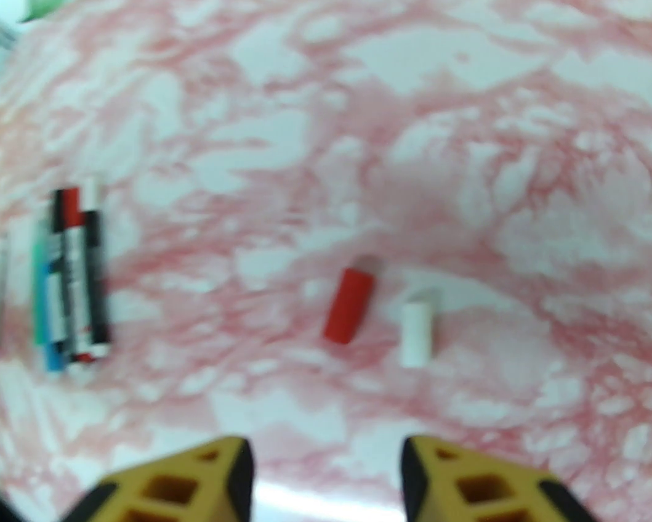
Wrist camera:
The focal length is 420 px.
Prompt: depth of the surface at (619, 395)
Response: roughly 16.3 cm

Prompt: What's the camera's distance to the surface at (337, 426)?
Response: roughly 20.8 cm

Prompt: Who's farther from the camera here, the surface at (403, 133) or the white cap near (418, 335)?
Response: the surface at (403, 133)

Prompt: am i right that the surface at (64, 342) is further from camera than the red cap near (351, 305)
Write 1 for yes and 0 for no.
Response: 1

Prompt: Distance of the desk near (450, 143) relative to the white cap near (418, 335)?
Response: roughly 10.7 cm

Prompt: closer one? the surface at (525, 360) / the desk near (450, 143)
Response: the surface at (525, 360)

